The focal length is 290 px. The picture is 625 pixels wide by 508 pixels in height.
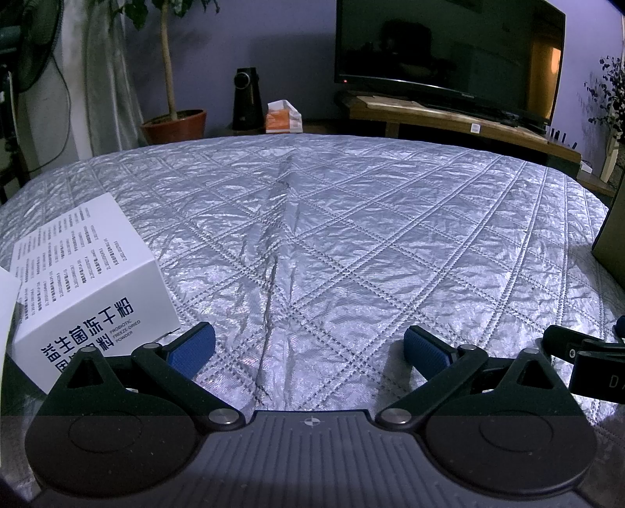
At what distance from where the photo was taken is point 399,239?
23.7cm

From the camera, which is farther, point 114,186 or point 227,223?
point 114,186

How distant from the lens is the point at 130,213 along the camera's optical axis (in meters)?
0.28

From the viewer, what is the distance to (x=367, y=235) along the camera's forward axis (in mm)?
241

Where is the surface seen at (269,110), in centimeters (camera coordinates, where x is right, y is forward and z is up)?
(-15.8, 100.1, 57.3)

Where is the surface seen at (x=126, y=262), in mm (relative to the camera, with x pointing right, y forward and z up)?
(-92, 125, 0)

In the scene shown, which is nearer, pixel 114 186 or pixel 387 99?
pixel 114 186

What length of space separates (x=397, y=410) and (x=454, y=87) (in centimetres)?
124.2

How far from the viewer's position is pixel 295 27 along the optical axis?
41.05 inches

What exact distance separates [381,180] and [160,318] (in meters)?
0.28

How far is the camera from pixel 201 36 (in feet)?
3.43

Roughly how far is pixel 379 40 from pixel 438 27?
255 mm

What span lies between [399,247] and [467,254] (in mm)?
61

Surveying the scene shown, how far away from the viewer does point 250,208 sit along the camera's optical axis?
27.7 cm

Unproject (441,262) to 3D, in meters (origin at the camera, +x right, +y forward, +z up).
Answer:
(0.102, 0.213, 0.000)

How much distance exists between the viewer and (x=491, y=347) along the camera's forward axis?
148 mm

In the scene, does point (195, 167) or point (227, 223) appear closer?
point (227, 223)

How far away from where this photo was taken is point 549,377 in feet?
0.20

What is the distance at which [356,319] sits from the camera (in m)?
0.17

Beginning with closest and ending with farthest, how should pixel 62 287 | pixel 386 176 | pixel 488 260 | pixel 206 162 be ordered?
pixel 62 287 < pixel 488 260 < pixel 386 176 < pixel 206 162

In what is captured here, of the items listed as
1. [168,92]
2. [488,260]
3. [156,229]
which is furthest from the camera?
[168,92]

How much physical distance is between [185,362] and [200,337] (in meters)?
0.02

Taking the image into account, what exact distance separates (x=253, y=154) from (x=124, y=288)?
13.24 inches
